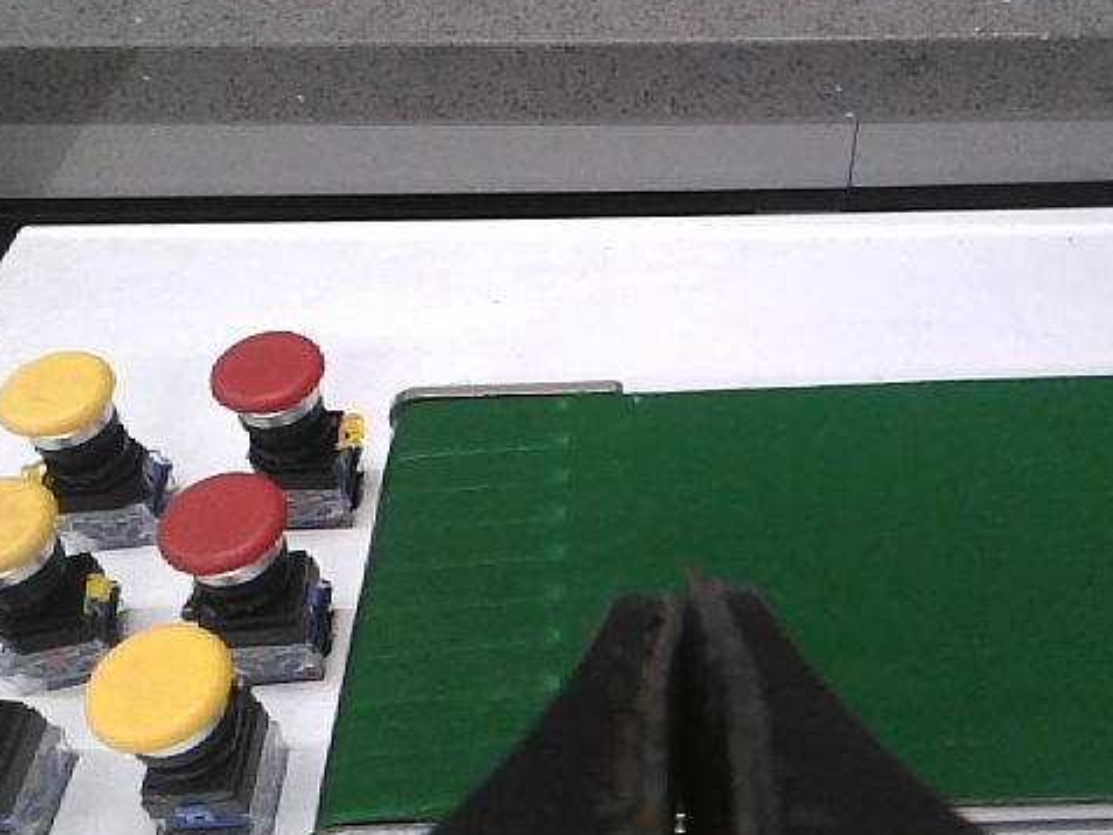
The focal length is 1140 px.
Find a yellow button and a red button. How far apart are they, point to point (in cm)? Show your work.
Yellow button: at (157, 689), depth ≈ 31.0 cm
Red button: at (267, 372), depth ≈ 39.3 cm
Gap across the image ≈ 8.8 cm
Depth gap = 39.3 − 31.0 = 8.3 cm
Straight-line distance = √(gap across the image² + depth gap²) = √(8.8² + 8.3²) = 12.1 cm
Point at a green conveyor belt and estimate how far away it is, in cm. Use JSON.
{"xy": [1072, 584], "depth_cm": 33.3}
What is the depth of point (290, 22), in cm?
51.1
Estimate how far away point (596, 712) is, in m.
0.09
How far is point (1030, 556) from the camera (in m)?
0.34
